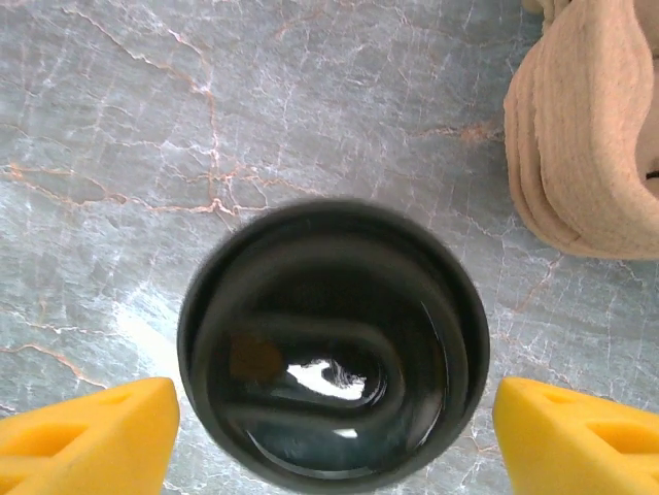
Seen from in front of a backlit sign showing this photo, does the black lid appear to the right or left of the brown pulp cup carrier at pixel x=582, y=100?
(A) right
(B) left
(B)
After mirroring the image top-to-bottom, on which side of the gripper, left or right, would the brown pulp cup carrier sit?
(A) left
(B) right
(B)
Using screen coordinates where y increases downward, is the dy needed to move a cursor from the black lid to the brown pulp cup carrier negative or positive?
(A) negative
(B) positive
(A)
